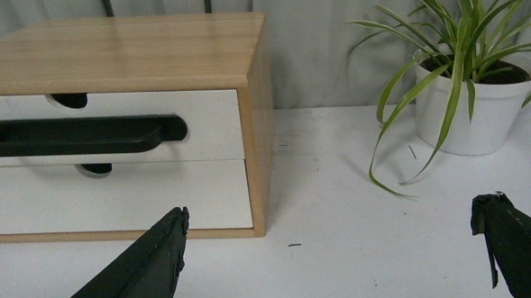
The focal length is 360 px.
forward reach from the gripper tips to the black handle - 20.7 centimetres.
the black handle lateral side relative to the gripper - Left.
